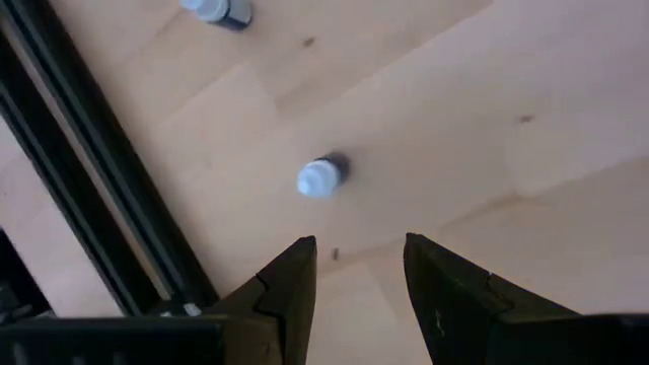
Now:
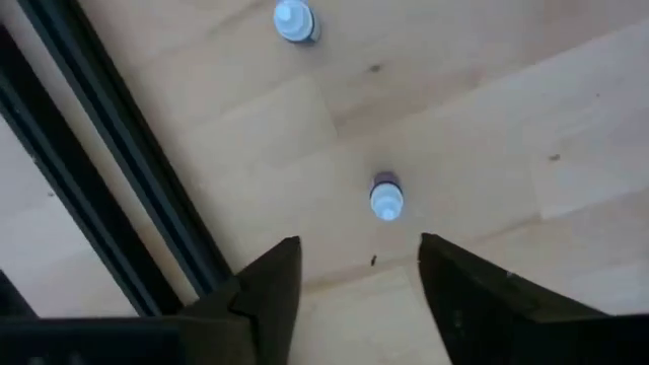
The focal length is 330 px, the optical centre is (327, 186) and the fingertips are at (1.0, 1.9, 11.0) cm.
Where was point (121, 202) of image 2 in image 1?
[107, 205]
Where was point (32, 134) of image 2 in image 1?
[28, 137]
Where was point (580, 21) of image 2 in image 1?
out of view
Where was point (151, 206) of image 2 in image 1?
[123, 206]
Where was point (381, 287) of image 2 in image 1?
[350, 285]
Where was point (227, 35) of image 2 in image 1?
[174, 32]
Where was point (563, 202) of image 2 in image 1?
[546, 173]
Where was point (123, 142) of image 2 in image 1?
[94, 143]
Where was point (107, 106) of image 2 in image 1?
[79, 110]
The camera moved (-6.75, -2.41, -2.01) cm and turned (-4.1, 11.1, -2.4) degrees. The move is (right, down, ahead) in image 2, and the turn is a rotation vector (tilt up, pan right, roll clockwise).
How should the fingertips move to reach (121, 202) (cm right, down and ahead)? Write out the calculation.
Same point in image 1: (107, 205)
Lens distortion: small
Corrected for the turn = (107, 205) rotated by (4.1, -11.1, 2.4) degrees = (-1, 170)
Disparity in x = -1 - 121 = -122 px
Pixels from centre = -1 - 327 = -328 px
Depth = (focal length * move right - pixels from centre * move ahead) / disparity = (330 * (-6.75) - (-328) * (-2.01)) / (-122) = (-2227.5 - 659.28) / (-122) = -2886.78 / (-122) = 23.7 cm
Right of the camera ≈ -15.0 cm
Down from the camera ≈ 1.2 cm
Offset = (right, down, depth) - fingertips = (-15.0, 1.2, 23.7) - (1.0, 1.9, 11.0) = (-16.0, -0.7, 12.7) cm
If I closed now, would that point be between the fingertips? no
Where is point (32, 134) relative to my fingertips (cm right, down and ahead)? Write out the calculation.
Same point in image 1: (28, 137)
Lens distortion: small
Corrected for the turn = (28, 137) rotated by (4.1, -11.1, 2.4) degrees = (-119, 80)
Disparity in x = -119 - 32 = -151 px
Pixels from centre = -119 - 327 = -446 px
Depth = (focal length * move right - pixels from centre * move ahead) / disparity = (330 * (-6.75) - (-446) * (-2.01)) / (-151) = (-2227.5 - 896.46) / (-151) = -3123.96 / (-151) = 20.7 cm
Right of the camera ≈ -18.8 cm
Down from the camera ≈ -3.3 cm
Offset = (right, down, depth) - fingertips = (-18.8, -3.3, 20.7) - (1.0, 1.9, 11.0) = (-19.8, -5.2, 9.7) cm
If I closed now, would that point be between the fingertips? no
